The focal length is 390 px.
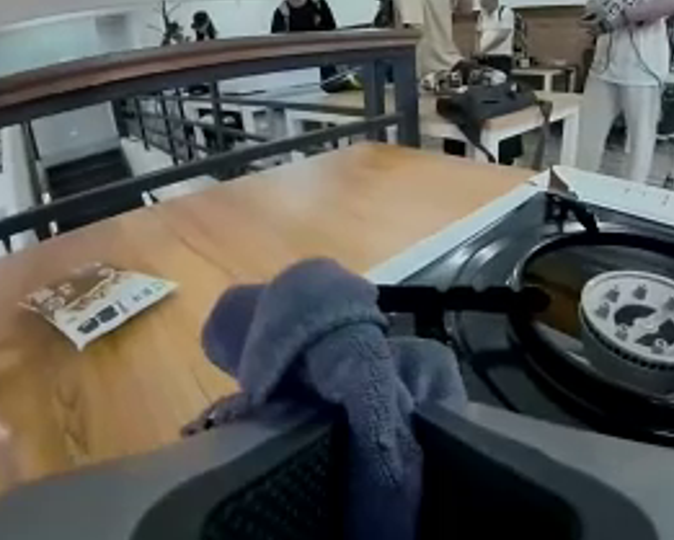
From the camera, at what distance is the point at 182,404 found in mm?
250

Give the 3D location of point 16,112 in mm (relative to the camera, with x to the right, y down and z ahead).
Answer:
(-510, -228, 495)

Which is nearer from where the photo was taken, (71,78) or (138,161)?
(71,78)

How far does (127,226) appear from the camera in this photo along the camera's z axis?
0.52m

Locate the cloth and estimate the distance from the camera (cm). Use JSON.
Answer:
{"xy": [349, 396], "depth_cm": 9.7}

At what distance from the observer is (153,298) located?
1.094 ft

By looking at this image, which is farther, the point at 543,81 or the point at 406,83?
the point at 543,81

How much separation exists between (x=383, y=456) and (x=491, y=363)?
74 millimetres

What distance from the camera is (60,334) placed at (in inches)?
12.45

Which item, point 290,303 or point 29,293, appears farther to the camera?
point 29,293

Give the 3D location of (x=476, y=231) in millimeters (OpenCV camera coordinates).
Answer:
(87, -23, 234)

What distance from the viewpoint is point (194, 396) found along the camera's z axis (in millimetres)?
255

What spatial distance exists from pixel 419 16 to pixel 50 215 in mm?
1560

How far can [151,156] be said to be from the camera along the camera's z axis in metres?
4.22

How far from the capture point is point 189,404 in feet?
0.81

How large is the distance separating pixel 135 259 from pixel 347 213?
0.26 m

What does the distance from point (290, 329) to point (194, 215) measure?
1.535 feet

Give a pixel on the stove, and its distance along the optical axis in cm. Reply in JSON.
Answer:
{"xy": [659, 324], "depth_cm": 15.0}

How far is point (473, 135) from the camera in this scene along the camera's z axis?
100.2 cm
